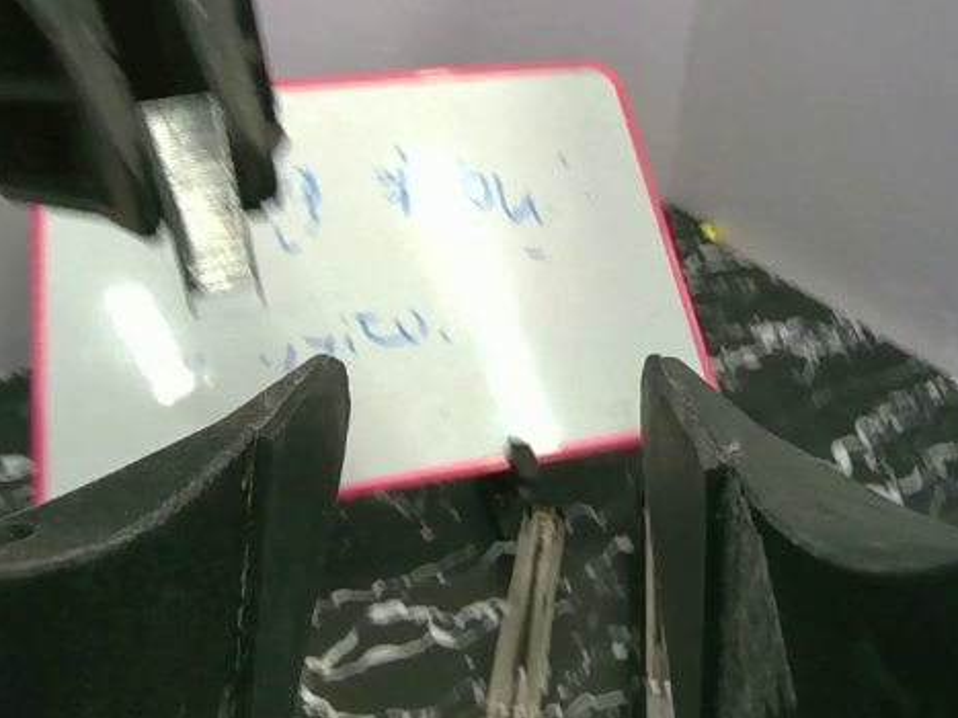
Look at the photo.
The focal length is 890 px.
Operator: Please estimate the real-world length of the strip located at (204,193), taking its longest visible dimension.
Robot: 3.7 centimeters
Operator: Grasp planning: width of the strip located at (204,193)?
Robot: 1.3 centimeters
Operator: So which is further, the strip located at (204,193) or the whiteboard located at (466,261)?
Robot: The whiteboard
